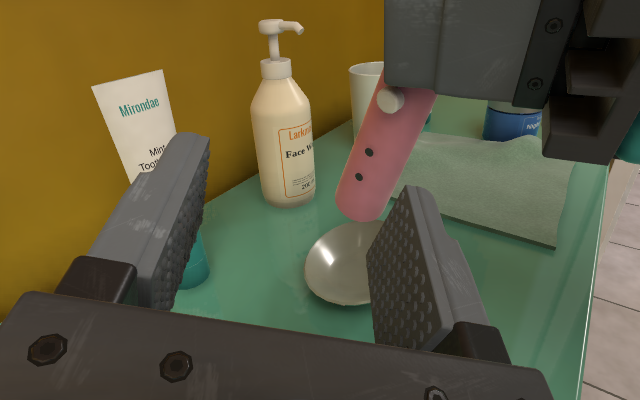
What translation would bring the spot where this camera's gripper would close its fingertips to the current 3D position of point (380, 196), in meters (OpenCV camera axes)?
(0.044, -0.003, 0.094)

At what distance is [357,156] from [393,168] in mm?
21

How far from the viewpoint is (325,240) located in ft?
0.99

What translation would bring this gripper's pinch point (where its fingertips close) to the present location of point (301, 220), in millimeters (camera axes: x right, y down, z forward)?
(-10, 18, 231)

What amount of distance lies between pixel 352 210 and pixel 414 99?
8.9 cm

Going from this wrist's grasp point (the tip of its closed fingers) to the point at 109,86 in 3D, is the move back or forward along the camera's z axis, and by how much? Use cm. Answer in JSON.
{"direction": "forward", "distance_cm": 8.3}

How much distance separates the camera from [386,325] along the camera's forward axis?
0.377ft

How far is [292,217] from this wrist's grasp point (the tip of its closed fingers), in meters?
0.24

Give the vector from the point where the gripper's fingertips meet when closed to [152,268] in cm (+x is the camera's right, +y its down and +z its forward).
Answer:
(-2.6, 1.2, -5.5)

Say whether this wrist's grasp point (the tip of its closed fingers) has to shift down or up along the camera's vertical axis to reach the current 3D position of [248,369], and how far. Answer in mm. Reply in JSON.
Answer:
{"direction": "down", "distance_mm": 25}

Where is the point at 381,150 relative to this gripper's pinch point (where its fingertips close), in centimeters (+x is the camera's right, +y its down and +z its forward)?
(3.9, -2.7, 6.5)

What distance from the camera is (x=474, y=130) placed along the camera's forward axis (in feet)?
1.75

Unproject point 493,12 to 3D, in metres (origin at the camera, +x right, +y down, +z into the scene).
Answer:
(0.056, -0.061, 0.123)

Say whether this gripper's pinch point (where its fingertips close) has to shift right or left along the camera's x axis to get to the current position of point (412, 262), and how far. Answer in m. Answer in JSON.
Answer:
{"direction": "right", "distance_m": 0.034}

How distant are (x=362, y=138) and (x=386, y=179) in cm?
2.8

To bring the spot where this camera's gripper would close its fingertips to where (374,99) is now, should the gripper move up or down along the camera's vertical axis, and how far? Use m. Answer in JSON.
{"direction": "up", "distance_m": 0.050}

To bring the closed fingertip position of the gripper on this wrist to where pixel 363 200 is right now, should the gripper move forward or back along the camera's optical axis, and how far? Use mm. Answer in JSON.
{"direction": "forward", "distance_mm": 97}

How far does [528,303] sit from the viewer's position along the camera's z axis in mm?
260

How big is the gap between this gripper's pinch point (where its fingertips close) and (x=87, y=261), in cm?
7.1

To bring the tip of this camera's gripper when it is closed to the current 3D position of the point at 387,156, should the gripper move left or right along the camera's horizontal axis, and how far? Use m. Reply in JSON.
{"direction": "right", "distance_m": 0.043}
